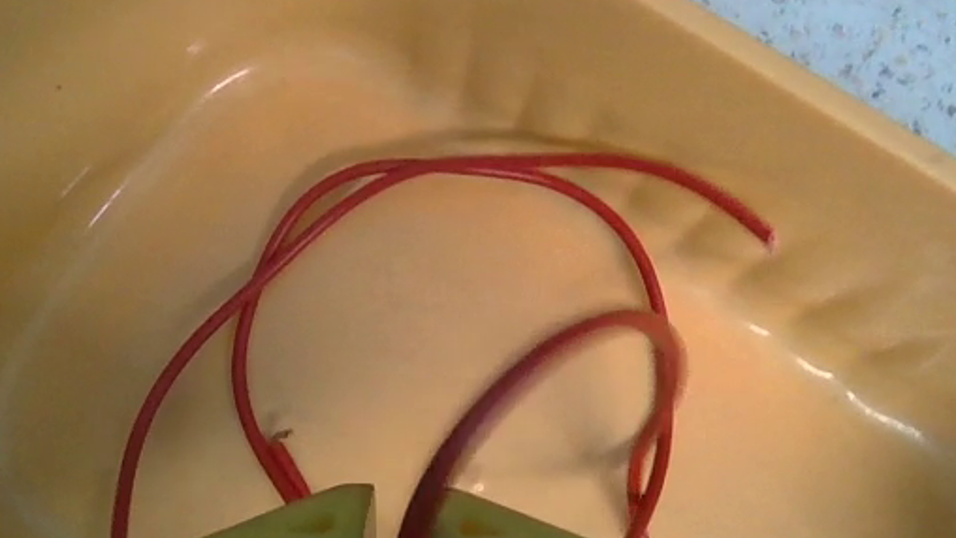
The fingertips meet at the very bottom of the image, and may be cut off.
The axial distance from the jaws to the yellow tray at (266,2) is 4.1 inches.
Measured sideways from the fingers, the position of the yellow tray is 1.2 inches to the left.
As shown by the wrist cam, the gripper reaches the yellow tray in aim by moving up.
